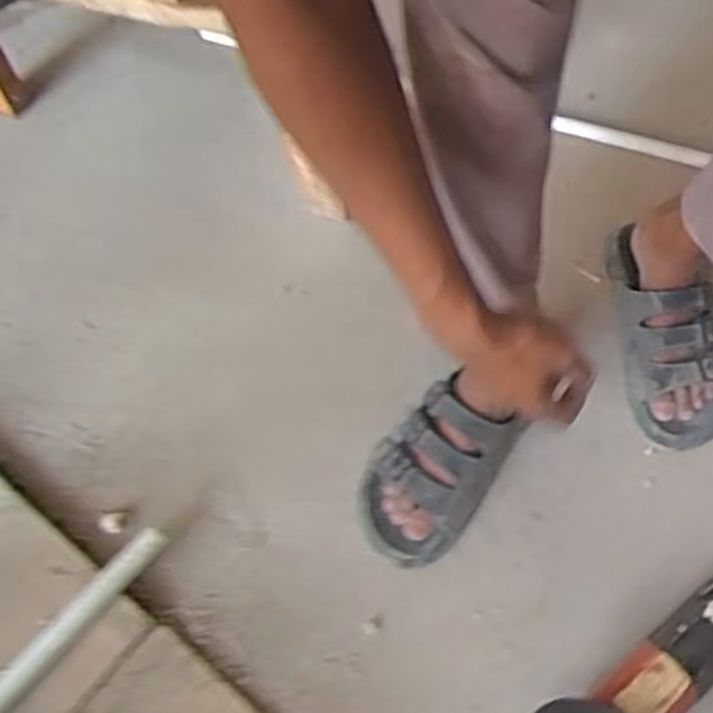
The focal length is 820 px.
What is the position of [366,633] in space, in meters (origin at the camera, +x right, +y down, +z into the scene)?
(0.011, 0.258, 0.781)

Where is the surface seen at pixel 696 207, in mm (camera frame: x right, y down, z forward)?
(320, -140, 739)

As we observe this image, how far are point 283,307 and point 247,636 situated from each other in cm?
38.5

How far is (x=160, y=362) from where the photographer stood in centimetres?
95.6

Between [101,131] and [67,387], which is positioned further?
[101,131]

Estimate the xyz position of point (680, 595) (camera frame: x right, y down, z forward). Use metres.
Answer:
(0.309, 0.228, 0.763)

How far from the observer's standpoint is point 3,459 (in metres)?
0.892

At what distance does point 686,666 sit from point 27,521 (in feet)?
2.078

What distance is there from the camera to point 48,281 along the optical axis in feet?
3.408

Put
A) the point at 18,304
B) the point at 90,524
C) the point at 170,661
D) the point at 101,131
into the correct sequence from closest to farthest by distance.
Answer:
the point at 170,661 < the point at 90,524 < the point at 18,304 < the point at 101,131

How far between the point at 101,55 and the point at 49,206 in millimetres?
265

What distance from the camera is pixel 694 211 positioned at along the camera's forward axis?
2.450 feet

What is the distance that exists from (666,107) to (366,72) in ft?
2.496

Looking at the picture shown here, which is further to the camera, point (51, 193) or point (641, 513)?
point (51, 193)

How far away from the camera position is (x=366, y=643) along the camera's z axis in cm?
77.8

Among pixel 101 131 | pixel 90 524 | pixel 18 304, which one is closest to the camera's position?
pixel 90 524

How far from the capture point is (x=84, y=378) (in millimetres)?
943

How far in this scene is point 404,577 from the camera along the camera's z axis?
2.641ft

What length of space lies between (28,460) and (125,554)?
0.164 m

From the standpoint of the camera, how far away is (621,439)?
2.773 feet

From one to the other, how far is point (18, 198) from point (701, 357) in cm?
88.2

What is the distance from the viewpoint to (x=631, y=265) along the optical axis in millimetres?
904

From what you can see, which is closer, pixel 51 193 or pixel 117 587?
pixel 117 587
